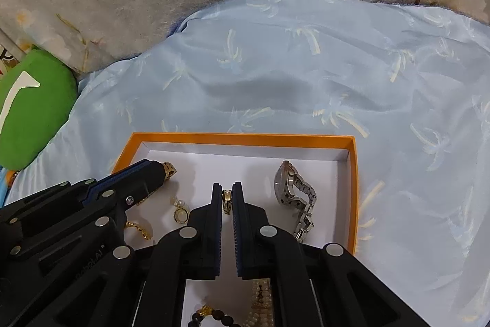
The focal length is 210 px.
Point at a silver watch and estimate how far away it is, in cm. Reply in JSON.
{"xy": [294, 194], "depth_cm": 13.8}
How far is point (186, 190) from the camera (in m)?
0.183
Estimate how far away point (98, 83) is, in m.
0.359
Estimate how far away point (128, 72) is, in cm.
32.9
